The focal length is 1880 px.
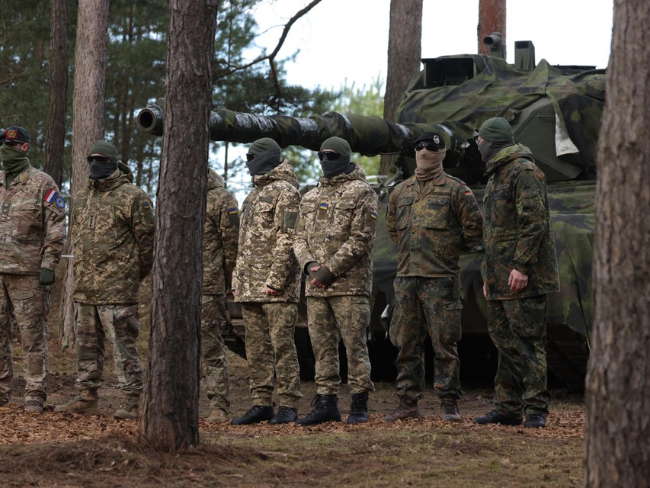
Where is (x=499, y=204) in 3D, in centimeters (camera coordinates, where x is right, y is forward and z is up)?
(105, 1129, 24)

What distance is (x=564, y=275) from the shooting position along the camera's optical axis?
44.0ft

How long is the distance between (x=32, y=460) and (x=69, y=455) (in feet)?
0.58

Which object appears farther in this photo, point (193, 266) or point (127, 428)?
point (127, 428)

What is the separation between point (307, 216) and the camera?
12.1 meters

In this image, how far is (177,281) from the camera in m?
9.21

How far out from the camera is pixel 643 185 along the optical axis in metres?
6.47

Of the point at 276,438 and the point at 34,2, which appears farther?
the point at 34,2

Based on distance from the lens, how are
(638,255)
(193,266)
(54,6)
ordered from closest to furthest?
(638,255), (193,266), (54,6)

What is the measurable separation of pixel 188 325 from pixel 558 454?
206 centimetres

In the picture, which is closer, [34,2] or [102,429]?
[102,429]

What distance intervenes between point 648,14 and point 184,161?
3.31m

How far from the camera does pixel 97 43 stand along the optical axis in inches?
870

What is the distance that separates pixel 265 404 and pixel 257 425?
323 millimetres

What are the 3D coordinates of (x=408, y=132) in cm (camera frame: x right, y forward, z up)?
(71, 1581, 94)

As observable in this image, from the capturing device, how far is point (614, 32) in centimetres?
668

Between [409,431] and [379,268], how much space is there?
4.15 m

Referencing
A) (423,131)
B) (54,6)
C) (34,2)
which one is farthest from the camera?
(34,2)

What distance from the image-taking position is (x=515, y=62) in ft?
63.6

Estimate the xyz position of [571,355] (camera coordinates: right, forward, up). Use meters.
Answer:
(1.86, 14.16, -0.84)

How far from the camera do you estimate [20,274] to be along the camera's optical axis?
13.1 metres

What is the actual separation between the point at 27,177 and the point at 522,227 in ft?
13.0

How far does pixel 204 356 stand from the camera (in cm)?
1267
